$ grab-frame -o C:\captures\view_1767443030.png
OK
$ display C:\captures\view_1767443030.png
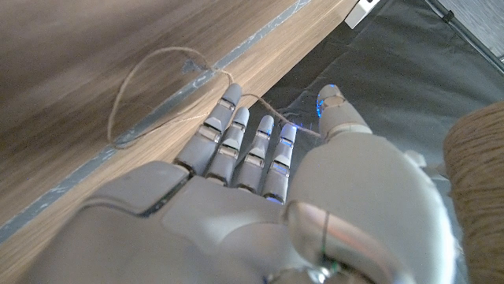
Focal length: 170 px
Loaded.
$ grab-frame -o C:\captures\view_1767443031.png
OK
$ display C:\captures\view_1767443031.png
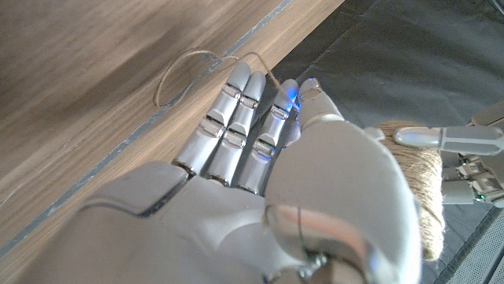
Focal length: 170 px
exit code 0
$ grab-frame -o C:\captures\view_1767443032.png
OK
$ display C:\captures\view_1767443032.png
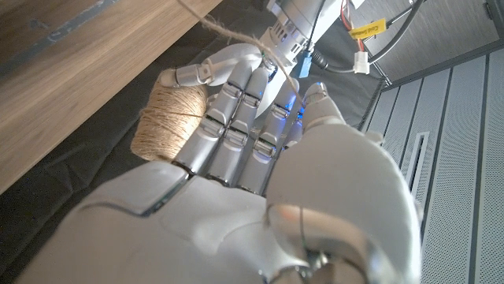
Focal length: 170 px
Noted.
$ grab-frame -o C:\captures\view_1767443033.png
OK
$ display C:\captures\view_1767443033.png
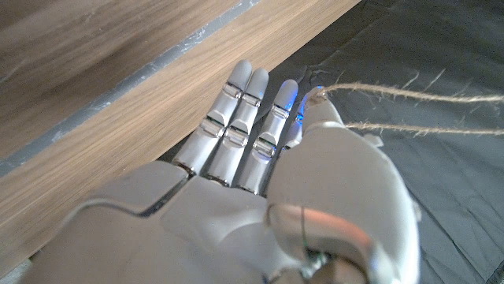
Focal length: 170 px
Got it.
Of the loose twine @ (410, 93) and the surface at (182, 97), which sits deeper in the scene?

the loose twine @ (410, 93)

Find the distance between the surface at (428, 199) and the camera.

19.8 in

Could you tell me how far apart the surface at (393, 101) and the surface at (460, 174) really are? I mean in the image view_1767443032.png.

41.0 in

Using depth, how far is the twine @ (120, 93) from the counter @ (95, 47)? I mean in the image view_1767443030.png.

1.5 in

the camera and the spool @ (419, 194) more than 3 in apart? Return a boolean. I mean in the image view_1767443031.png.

true

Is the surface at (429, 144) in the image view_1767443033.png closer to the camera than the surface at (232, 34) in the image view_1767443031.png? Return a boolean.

false

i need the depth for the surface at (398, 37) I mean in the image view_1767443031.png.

24.3 in

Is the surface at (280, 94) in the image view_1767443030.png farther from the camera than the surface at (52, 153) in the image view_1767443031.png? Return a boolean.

true

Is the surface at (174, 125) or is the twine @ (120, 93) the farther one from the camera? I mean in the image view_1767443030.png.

the surface at (174, 125)

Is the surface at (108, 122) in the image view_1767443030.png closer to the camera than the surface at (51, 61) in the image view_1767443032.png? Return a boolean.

true

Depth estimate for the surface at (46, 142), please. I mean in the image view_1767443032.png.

15.5 in

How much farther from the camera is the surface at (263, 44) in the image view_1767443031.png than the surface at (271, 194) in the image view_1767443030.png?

8.6 in

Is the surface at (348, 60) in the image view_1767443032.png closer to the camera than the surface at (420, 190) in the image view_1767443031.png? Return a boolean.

false

